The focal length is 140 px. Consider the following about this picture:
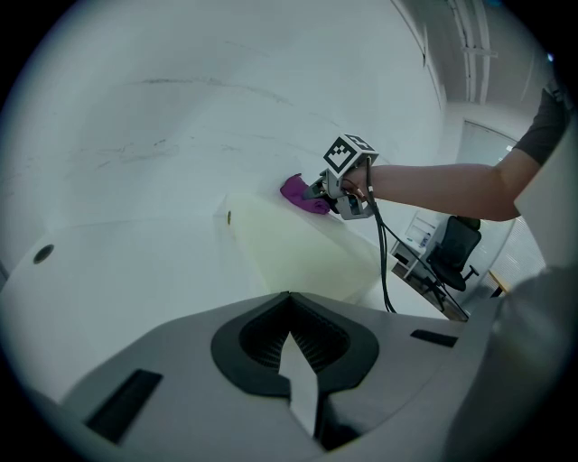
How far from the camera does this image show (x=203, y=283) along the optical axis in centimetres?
17.0

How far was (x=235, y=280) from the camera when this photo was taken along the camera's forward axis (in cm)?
19.2

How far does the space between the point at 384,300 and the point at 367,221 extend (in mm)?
674

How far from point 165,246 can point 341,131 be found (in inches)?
22.50

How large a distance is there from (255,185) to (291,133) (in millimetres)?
171

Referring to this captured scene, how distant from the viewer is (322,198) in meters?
0.323

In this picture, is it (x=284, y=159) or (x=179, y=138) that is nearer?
(x=179, y=138)

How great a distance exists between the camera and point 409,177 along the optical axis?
17.9cm

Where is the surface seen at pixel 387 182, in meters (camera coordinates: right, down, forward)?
(0.175, -0.084, 0.206)

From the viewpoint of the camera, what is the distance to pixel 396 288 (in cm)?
23.8

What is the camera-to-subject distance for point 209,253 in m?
0.223

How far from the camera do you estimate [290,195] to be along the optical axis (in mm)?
371

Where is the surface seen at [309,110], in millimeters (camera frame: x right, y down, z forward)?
(54, -328, 303)

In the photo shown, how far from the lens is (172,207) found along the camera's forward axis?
0.871 feet

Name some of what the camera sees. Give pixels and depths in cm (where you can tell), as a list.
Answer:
- board (297, 253)
- cloth (294, 190): 36.7 cm

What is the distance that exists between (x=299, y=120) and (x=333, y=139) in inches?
5.54

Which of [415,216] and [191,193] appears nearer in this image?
[191,193]

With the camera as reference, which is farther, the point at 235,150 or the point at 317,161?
the point at 317,161
